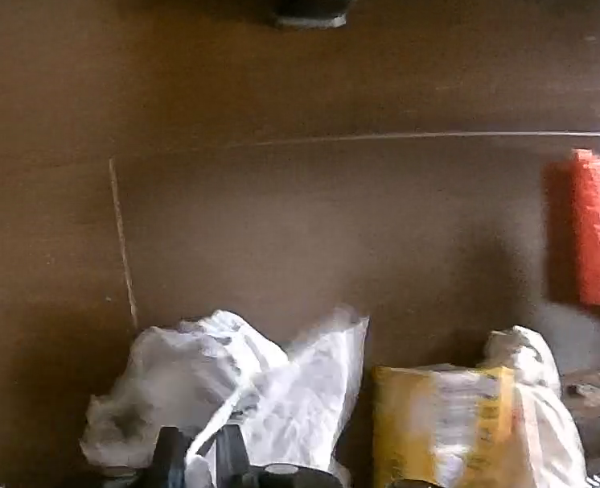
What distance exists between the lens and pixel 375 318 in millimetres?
287

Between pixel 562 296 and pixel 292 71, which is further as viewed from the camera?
pixel 562 296

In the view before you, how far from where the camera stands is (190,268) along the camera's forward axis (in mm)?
257

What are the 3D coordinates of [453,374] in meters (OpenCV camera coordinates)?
(0.067, 0.055, 0.251)

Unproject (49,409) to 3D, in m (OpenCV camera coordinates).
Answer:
(-0.103, 0.068, 0.228)

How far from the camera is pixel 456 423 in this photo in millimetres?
246

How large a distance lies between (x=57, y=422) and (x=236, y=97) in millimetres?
164

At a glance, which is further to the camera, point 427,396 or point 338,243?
point 338,243

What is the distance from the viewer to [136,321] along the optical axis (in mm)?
245

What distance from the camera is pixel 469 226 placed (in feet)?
1.028

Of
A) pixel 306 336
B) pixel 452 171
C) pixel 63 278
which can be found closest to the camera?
pixel 63 278

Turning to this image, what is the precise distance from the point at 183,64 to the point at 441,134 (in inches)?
5.45

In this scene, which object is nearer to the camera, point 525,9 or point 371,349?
point 371,349

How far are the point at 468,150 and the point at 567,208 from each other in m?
0.081

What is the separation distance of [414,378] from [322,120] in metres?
0.127

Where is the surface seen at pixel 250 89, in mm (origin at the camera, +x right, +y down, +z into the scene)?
(-22, -72, 275)

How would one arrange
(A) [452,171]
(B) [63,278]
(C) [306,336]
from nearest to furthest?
(B) [63,278]
(C) [306,336]
(A) [452,171]

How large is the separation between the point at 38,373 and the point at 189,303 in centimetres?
7.1

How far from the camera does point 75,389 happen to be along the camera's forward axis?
0.233 m

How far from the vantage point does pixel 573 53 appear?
1.198 ft

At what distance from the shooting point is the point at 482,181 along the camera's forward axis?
32.0 cm

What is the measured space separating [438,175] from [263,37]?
113mm

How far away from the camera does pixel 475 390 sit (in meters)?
0.250
